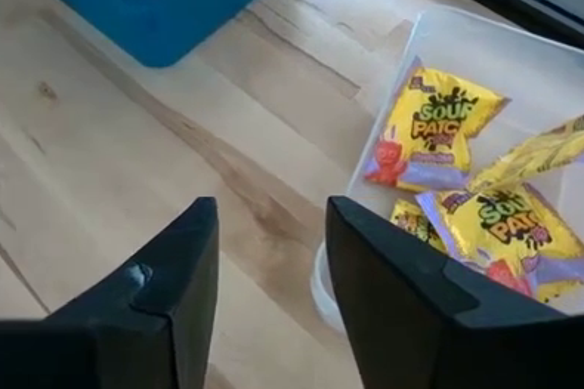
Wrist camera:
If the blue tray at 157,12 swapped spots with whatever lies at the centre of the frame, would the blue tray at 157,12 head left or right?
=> right
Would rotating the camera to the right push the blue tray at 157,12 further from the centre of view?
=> yes
